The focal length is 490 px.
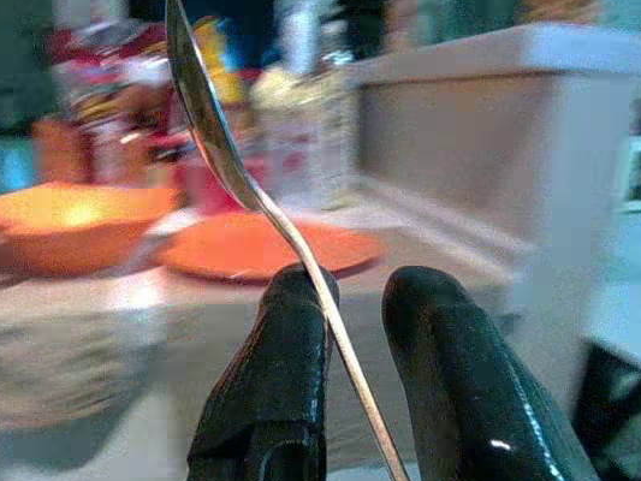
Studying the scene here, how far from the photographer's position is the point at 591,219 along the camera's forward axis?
486mm

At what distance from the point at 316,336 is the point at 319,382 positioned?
0.034 ft

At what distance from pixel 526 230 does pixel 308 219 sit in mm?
337

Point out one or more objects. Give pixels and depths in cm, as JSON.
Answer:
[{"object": "metal spoon", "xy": [219, 138], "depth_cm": 10.6}]

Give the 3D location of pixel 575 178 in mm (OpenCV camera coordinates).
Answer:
(247, -60, 468)

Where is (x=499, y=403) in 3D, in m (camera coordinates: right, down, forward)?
(0.022, 0.020, 0.059)

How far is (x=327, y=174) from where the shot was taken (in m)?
0.764

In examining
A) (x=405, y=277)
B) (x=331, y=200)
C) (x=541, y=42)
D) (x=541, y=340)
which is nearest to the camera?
(x=405, y=277)

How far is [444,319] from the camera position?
0.244 feet

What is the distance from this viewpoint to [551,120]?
1.486 feet

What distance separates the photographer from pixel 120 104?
2.486 ft

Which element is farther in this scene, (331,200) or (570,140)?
(331,200)

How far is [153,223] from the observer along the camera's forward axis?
0.477 metres

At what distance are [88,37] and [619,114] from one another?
2.417 feet

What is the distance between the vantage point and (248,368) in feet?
0.221

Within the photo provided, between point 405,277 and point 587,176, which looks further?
point 587,176

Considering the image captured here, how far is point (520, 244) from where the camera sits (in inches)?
19.36

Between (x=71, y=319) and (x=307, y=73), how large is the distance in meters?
0.579
